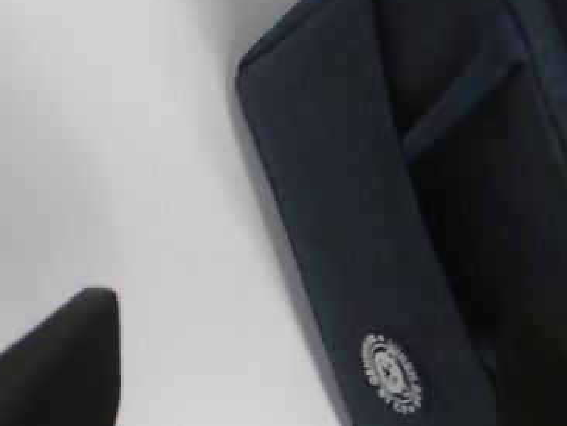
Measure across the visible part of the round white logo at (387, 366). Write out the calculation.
Real span ≈ 3.7 cm
Endpoints: (366, 335), (416, 411)
Span in pixels = √((416 - 366)² + (411 - 335)²) = 91 px
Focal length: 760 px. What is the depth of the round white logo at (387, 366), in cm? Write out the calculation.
Distance from the camera = focal length × real span / span in pixels = 760 × 3.7 / 91 = 30.9 cm
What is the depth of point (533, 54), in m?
0.221
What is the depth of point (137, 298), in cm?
37.5
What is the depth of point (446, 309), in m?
0.277
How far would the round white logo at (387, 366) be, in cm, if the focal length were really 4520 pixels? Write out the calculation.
Distance from the camera = focal length × real span / span in pixels = 4520 × 3.7 / 91 = 183.8 cm
